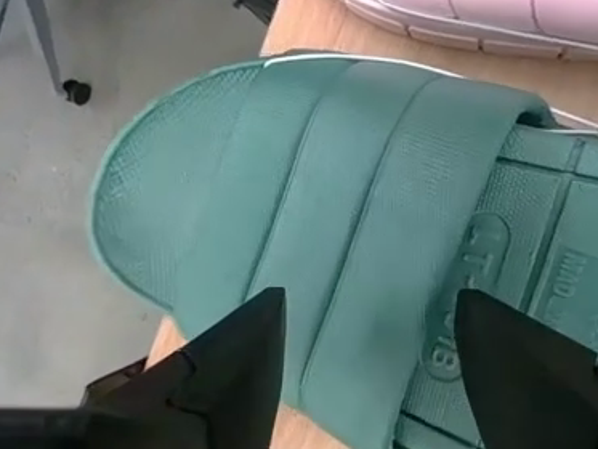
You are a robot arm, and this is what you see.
- the surface at (223, 196) range from camera (cm): 15
- nearer the camera, the surface at (20, 193) or the surface at (496, 193): surface at (496, 193)
- the teal slipper near (339, 201) depth (cm): 14
- the surface at (416, 292) observed depth (cm): 13
- the surface at (343, 130) camera depth (cm): 14
- the surface at (125, 5) distance from lens (cm): 131
- depth at the surface at (536, 196) (cm): 12
